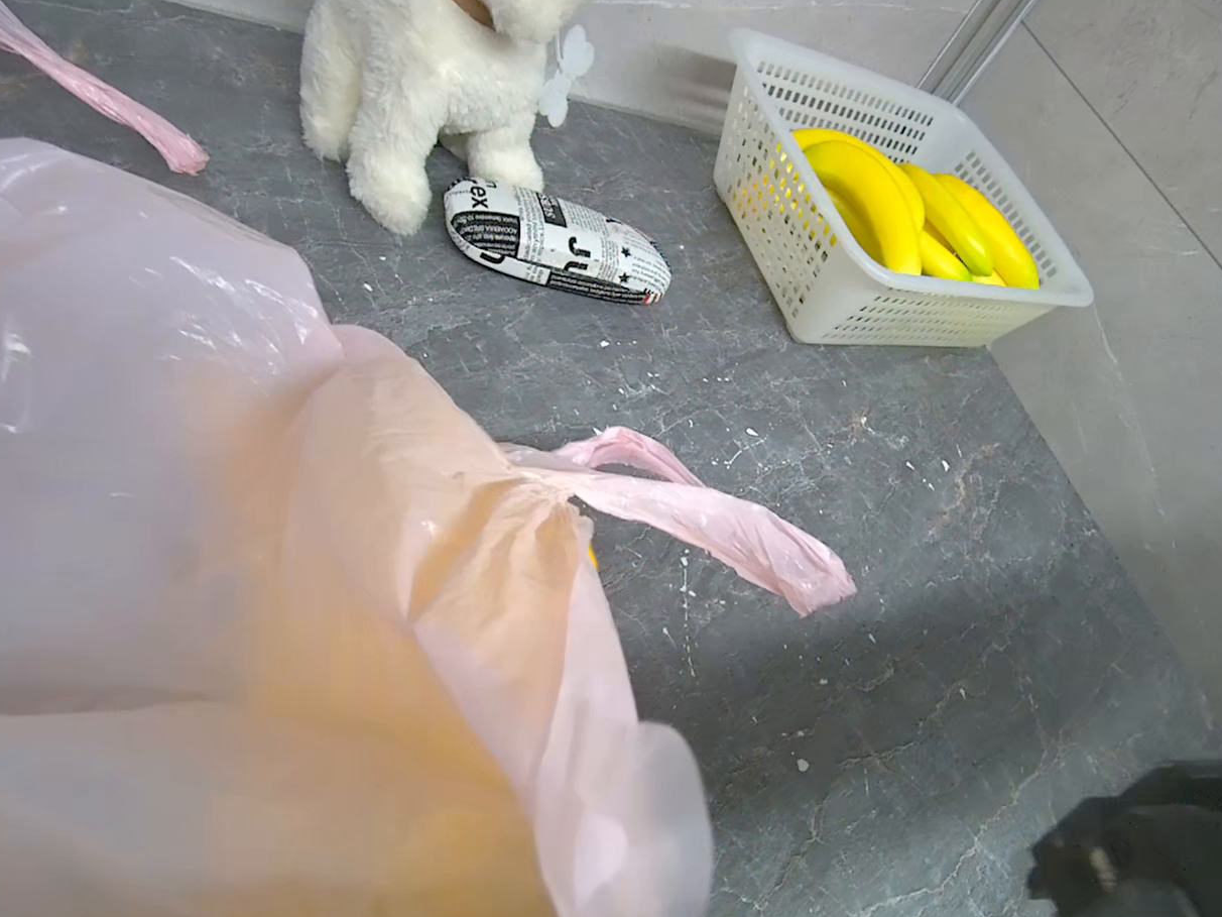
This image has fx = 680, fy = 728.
The newsprint pouch at <555, 249> — how wide is it in reality? Report lengths in mm. Leave out the unit.
57
How long is the newsprint pouch at <555, 249> in actual size? Report lengths in mm. Leave out the unit.
157
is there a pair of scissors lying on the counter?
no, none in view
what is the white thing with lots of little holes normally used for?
it's a basket, used for holding and storing things.
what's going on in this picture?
a pale pink plastic bag fills the left side of a dark grey marbled surface, with a white stuffed animal, a newsprint-patterned case and a white basket of bananas behind it.
